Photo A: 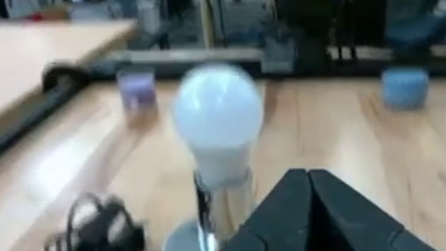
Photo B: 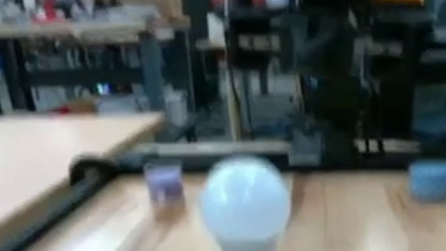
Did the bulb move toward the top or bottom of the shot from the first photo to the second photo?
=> bottom
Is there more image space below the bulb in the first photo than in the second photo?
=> yes
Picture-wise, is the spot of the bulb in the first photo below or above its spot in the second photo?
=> above
